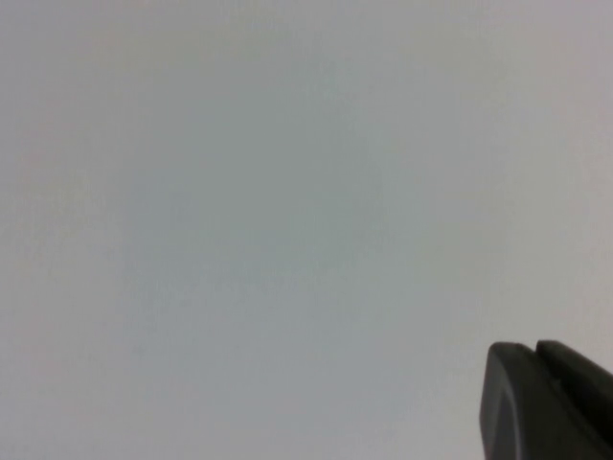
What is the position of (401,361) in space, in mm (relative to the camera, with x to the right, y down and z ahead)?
(86, 108, 503)

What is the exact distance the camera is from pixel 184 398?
51.2 cm

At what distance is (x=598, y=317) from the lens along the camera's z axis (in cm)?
49.5

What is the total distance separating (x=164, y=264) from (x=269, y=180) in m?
0.117

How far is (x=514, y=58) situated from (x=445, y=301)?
20.8 cm

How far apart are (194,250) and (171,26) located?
187 mm

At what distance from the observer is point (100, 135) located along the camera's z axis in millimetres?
492

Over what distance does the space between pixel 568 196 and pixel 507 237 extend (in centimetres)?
5.9

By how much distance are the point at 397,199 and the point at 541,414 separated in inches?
16.23

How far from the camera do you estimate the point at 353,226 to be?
1.614 ft

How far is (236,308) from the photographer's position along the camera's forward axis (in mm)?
503

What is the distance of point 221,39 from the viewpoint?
481mm

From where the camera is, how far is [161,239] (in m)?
0.499

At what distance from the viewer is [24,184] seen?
498 millimetres

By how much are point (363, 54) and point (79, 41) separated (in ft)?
0.774

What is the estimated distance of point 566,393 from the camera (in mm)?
91

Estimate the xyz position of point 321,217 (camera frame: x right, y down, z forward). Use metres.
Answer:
(0.016, -0.018, 0.492)

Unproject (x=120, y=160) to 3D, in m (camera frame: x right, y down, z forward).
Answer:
(-0.155, -0.066, 0.493)
